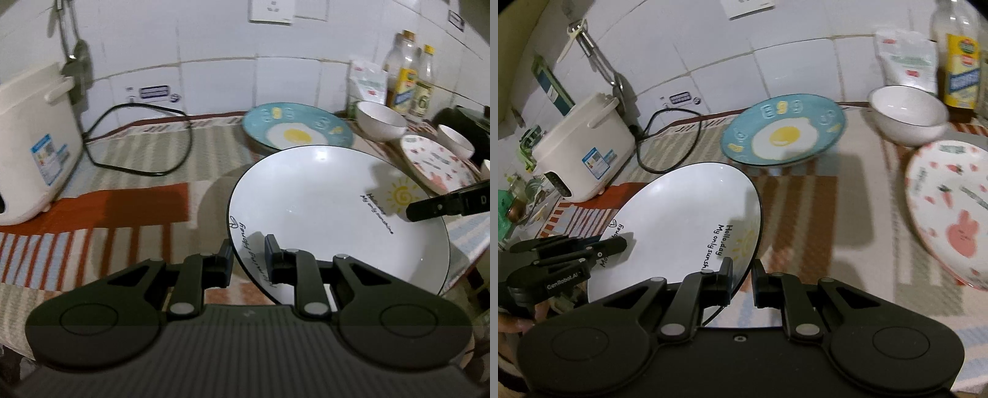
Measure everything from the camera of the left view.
Which one's nearer, the striped tablecloth near [138, 204] or the tiled wall near [214, 76]?
=> Of the two, the striped tablecloth near [138, 204] and the tiled wall near [214, 76], the one nearest the camera is the striped tablecloth.
Can you tell me whether point [162, 65] or point [195, 204] is closer to the camera?
=> The nearer to the camera, of point [162, 65] and point [195, 204], is point [195, 204].
Relative to the camera, is point [411, 269] farther off than point [67, 262]? Yes or no?
=> no
How far into the scene is point [263, 111], counting from the camera?
=> From the viewpoint of this photo, point [263, 111] is 0.439 meters away.
Say whether point [402, 26] is located less than 0.27 meters from the camera that shot this. Yes or no?
=> no
Distance of the striped tablecloth near [138, 204] relative to point [263, 111]?
=> Point [263, 111] and the striped tablecloth near [138, 204] are 0.295 meters apart.
how far between the tiled wall near [214, 76] and point [411, 269]
=> In the real scene, the tiled wall near [214, 76] and point [411, 269] are separated by 0.450 meters, point to point.
What's the distance to point [215, 83] from the camera position?
=> The camera is separated from point [215, 83] by 0.432 meters.
